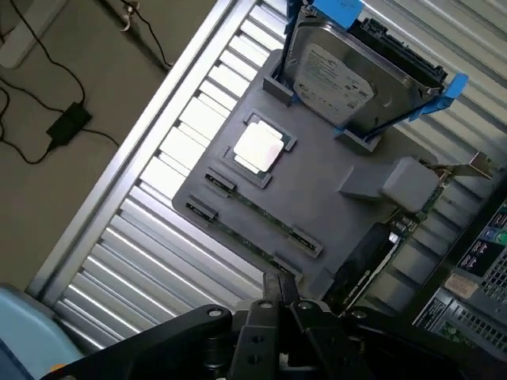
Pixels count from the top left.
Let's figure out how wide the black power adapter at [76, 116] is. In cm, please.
9.3 cm
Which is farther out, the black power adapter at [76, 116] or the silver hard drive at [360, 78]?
the black power adapter
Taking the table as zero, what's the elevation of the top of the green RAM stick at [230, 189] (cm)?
3.2 cm
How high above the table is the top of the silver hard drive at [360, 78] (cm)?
15.8 cm
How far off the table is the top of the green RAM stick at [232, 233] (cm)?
2.5 cm
